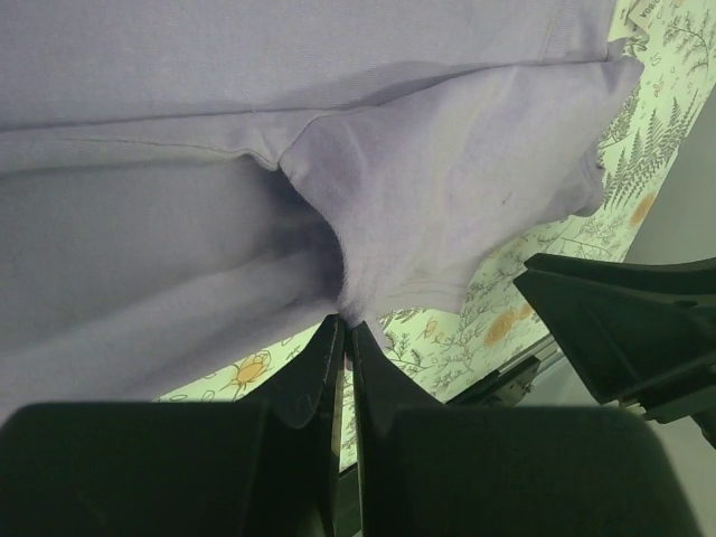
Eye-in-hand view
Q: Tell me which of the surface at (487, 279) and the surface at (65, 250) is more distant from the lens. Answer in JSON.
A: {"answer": "surface at (487, 279)"}
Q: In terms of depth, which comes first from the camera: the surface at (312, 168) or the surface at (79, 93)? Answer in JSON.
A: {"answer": "surface at (79, 93)"}
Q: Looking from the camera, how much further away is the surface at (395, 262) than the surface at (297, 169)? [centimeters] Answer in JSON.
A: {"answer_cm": 3.2}
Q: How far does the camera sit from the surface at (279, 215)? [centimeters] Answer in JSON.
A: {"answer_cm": 16.8}
